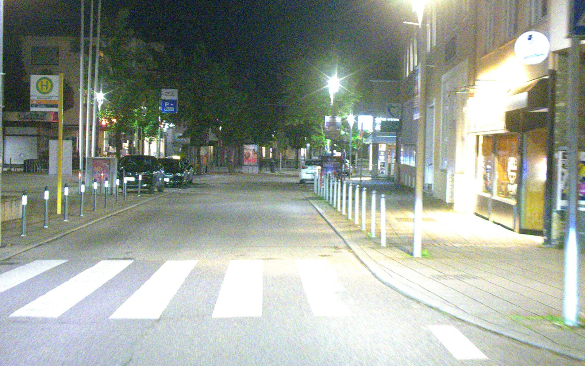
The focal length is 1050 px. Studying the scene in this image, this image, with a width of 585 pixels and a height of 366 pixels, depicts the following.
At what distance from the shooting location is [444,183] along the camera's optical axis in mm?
39212

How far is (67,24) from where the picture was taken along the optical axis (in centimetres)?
7932

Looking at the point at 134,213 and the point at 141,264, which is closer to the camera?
the point at 141,264

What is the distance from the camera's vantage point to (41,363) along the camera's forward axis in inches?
318

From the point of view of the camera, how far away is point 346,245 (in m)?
19.2

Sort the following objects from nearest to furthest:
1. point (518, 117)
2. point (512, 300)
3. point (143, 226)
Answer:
1. point (512, 300)
2. point (518, 117)
3. point (143, 226)

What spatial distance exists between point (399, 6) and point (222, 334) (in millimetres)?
67847

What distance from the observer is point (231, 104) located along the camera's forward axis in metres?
78.3

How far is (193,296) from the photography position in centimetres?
1224

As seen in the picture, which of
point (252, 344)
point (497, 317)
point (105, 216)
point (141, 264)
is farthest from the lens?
point (105, 216)

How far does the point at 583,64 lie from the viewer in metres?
18.4

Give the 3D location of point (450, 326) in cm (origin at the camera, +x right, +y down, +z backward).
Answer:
(148, 134, -989)

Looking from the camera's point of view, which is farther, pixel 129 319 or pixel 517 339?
pixel 129 319

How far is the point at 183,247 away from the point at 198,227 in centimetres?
509

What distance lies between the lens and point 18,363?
26.5ft

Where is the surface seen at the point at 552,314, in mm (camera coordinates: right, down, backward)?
(2518, 1271, -10210)

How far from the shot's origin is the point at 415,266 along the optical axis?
1512 cm

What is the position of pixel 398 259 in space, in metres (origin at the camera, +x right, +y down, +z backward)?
(1.64, 1.18, -16.32)

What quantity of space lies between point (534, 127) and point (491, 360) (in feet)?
46.1

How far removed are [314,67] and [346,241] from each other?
6045 centimetres

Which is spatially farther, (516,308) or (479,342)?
(516,308)

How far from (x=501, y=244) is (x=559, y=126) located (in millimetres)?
2619

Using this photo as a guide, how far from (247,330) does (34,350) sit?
6.55 ft
